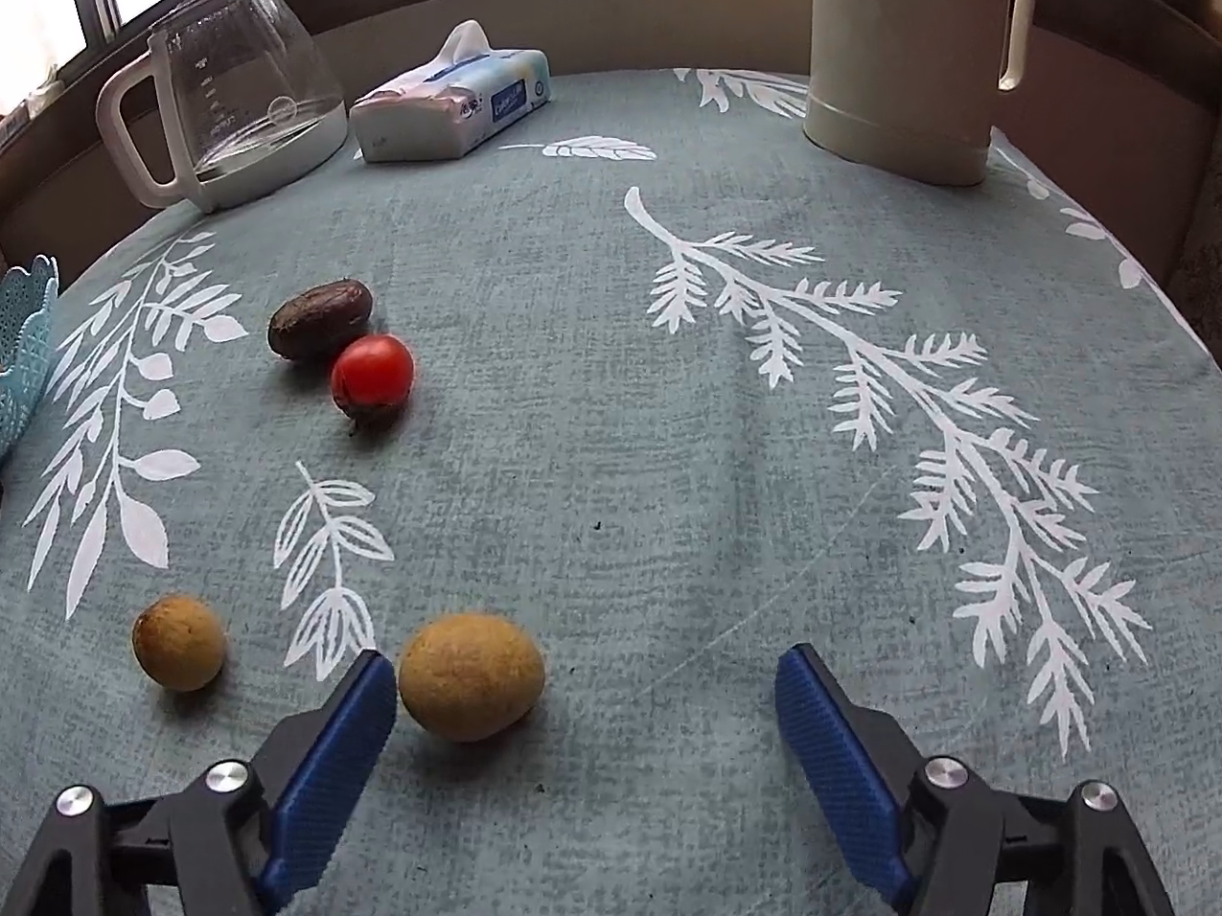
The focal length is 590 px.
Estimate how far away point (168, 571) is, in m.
0.154
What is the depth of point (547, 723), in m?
0.118
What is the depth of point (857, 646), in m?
0.118
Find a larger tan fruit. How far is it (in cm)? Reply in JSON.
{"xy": [472, 675], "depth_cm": 10.4}
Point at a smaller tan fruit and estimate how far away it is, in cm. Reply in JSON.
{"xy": [176, 640], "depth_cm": 11.8}
